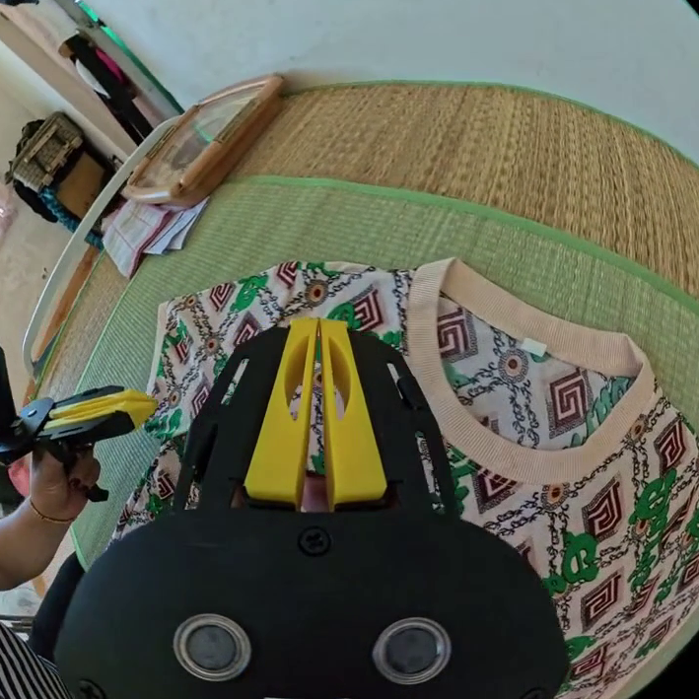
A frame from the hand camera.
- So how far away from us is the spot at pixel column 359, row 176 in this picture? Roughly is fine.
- Maybe 0.29 metres.
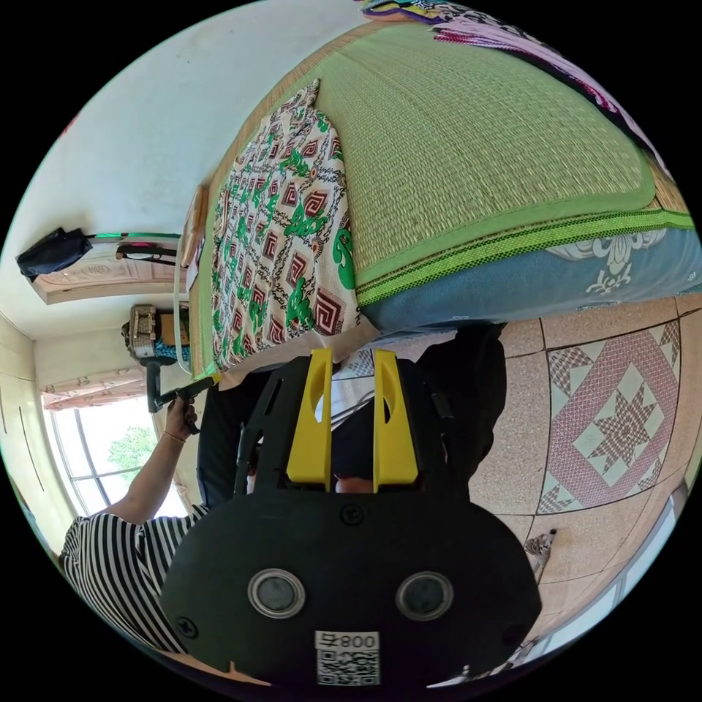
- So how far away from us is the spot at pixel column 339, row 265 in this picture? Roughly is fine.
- Maybe 0.18 metres.
